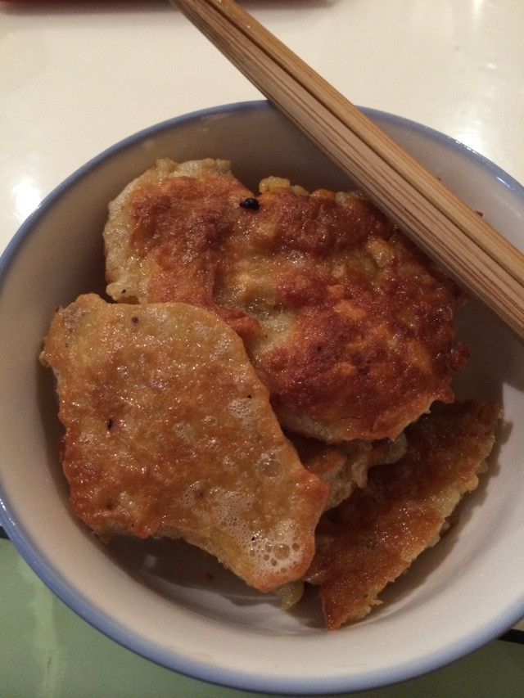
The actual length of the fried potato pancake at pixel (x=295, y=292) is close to 4.0 inches.
